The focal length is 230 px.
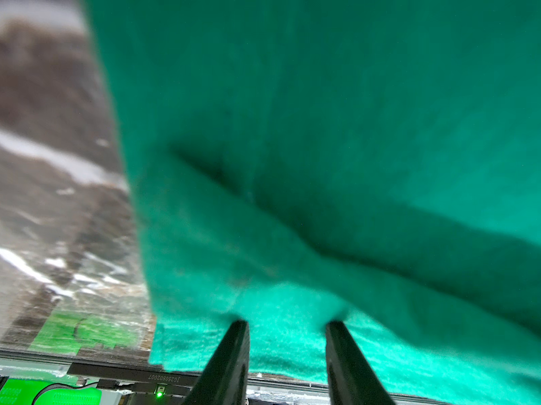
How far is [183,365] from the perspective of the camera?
0.14 meters

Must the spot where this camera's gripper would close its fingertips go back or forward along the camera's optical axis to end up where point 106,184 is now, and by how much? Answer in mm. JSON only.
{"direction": "back", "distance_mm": 48}

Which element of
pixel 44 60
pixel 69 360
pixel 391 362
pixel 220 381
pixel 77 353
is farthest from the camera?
pixel 69 360

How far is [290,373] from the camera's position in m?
0.13

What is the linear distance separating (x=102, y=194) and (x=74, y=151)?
0.034 feet

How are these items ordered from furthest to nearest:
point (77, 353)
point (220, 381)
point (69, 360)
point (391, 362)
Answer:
point (69, 360)
point (77, 353)
point (391, 362)
point (220, 381)

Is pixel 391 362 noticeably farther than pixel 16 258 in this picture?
Yes

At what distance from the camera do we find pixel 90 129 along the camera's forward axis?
0.04 meters

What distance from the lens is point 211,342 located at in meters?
0.11

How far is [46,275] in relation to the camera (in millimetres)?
85

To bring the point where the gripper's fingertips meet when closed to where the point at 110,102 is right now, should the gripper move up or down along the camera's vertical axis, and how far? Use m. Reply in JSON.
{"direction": "up", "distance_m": 0.064}

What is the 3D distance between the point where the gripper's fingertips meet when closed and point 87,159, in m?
0.09

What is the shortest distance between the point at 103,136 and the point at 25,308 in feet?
0.45

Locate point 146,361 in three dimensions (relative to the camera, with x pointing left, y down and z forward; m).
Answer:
(0.120, 0.145, 0.230)

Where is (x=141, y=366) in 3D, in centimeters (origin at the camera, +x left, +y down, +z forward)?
(14.0, 16.8, 25.9)

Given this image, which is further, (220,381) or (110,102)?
(220,381)

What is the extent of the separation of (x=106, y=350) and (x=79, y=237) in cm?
19.4

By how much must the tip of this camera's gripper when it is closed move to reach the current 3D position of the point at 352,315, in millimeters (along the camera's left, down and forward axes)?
(-21, -15, -20)

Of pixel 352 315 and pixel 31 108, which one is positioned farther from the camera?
pixel 352 315

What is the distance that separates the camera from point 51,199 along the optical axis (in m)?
0.05

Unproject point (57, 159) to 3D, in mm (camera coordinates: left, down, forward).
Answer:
(38, -7, 44)

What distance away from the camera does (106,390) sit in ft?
0.85

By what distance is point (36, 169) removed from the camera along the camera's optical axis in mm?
46

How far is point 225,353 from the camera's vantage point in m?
0.07

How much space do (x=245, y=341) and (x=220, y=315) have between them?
0.01 m

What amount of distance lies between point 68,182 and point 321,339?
9.6 centimetres

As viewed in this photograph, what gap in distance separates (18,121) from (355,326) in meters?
0.10
